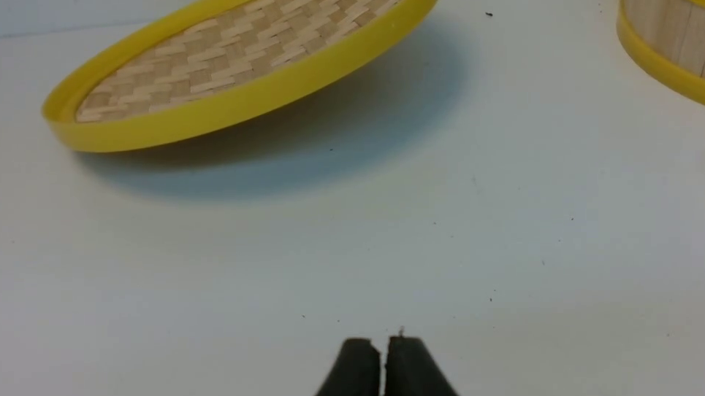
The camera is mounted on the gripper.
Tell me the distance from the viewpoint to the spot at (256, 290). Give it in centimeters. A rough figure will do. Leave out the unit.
32
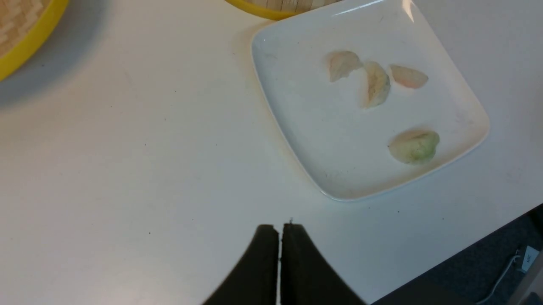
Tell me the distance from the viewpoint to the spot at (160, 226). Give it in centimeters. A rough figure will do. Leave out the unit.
39
